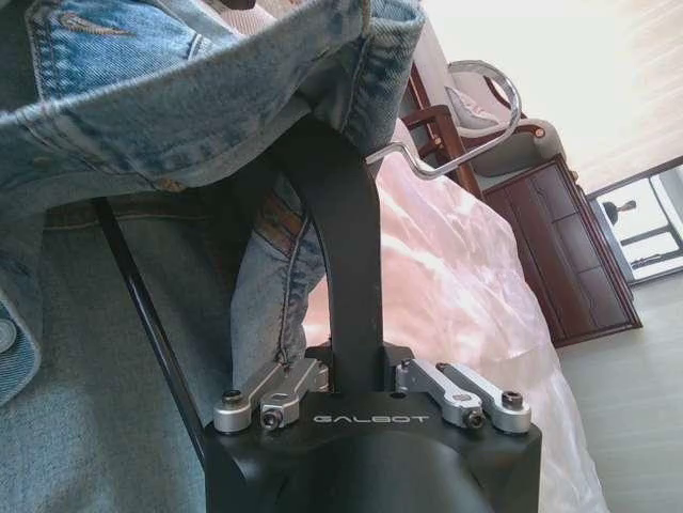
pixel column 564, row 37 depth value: 10.4 ft.
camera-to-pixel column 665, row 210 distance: 8.9 ft.
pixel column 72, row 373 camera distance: 0.7 ft.
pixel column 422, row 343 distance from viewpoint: 1.8 ft.
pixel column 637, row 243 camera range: 9.2 ft.
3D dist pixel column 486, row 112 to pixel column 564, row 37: 3.4 ft.
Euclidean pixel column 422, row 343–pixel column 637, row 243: 9.8 ft.
